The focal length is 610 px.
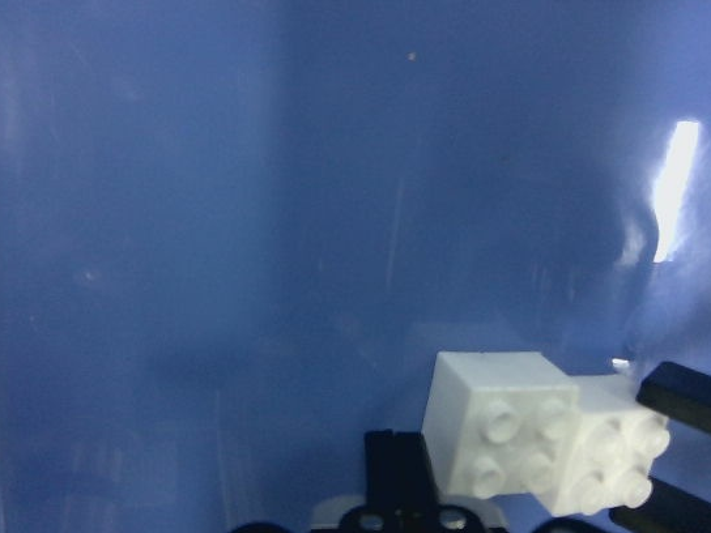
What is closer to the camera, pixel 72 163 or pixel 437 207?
pixel 72 163

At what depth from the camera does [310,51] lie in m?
0.13

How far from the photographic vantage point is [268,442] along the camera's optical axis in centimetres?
15.9

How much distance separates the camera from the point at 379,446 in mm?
149

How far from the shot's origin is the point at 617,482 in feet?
0.56

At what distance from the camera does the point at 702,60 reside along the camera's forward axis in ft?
0.52

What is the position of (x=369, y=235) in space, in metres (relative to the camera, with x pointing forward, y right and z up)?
(0.148, 0.003, 0.008)

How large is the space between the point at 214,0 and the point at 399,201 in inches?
2.38

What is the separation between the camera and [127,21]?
117 millimetres

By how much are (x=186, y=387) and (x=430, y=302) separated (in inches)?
2.56

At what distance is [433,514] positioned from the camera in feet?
0.39

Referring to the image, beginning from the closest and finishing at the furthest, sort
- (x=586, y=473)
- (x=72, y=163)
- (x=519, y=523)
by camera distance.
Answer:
(x=72, y=163) < (x=586, y=473) < (x=519, y=523)

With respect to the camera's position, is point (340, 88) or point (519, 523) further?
point (519, 523)

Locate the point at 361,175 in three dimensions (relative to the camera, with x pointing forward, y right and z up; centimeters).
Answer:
(14.2, 0.1, 2.1)

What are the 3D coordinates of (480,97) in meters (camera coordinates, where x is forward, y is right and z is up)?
(0.144, 0.030, 0.040)

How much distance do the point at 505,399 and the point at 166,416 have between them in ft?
0.27

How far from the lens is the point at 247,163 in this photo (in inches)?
5.24

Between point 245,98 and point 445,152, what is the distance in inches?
1.94

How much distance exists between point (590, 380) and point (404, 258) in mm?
72

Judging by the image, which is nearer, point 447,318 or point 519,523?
point 447,318

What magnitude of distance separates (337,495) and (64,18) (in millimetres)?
135

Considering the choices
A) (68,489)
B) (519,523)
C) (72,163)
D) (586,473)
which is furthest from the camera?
(519,523)

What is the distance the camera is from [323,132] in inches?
5.35
